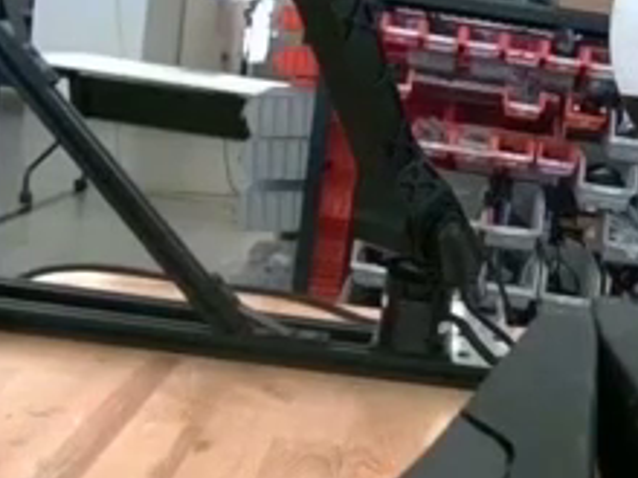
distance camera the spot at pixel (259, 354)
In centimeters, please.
76.7 cm

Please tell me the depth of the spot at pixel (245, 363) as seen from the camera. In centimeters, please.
76.8 cm

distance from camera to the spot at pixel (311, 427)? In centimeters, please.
65.9 cm

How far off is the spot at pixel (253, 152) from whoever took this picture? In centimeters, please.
289.1 cm

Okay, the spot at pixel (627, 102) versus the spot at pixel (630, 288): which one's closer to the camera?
the spot at pixel (627, 102)

